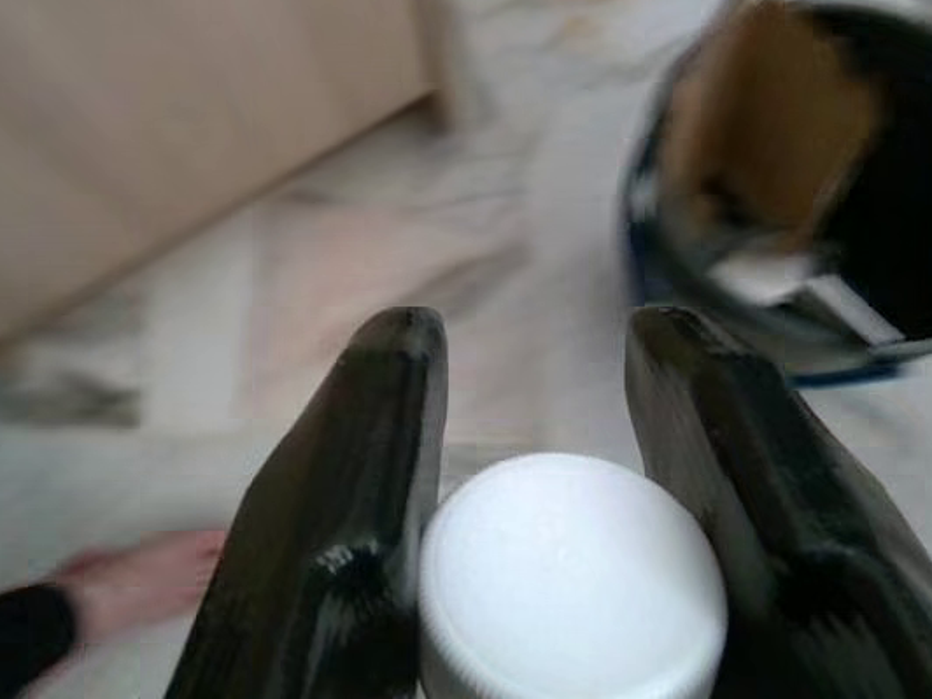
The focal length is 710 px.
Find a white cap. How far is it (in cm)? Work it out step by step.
Pixel: (573, 575)
Edges: (423, 576), (720, 576)
Apparent span = 720 - 423 = 297 px
Physical span ≈ 2.7 cm
Distance = focal length × physical span / apparent span = 710 × 2.7 / 297 = 6.5 cm
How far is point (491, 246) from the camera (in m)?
0.814
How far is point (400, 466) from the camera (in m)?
0.061
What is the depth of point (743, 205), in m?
0.727
